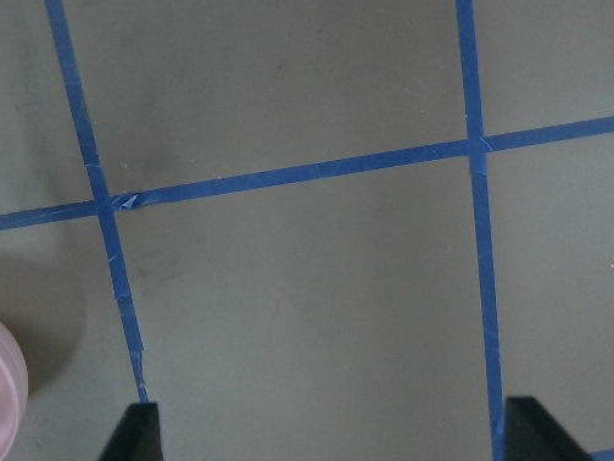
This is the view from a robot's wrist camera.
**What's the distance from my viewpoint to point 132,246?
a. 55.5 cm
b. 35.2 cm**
b.

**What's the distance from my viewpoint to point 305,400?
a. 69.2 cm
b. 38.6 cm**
b.

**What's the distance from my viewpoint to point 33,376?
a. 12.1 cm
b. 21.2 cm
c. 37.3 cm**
c.

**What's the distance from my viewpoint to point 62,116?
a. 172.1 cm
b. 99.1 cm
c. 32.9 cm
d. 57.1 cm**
c.

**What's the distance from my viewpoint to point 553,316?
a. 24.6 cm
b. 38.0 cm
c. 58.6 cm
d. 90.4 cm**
b.

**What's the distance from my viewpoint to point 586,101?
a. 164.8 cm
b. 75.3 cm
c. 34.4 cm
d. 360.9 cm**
c.

